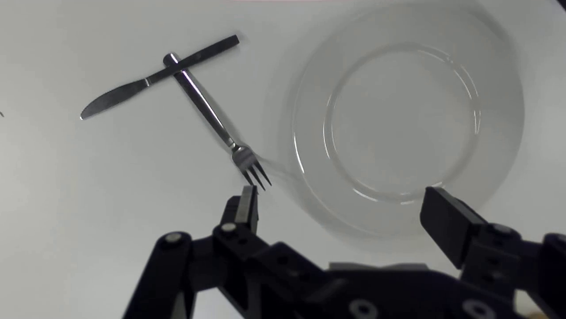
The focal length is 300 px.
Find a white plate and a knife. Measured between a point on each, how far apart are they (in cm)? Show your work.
White plate: pixel (409, 113), depth ≈ 34.7 cm
Knife: pixel (115, 96), depth ≈ 34.8 cm
Difference across the image ≈ 33.9 cm
Depth difference = 34.8 - 34.7 = 0.1 cm
Total distance = √(difference across the image² + depth difference²) = √(33.9² + 0.1²) = 33.9 cm
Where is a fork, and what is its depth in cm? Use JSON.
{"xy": [244, 158], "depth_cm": 35.8}
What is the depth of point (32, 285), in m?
0.381
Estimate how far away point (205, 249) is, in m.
0.112
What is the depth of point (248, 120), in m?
0.353
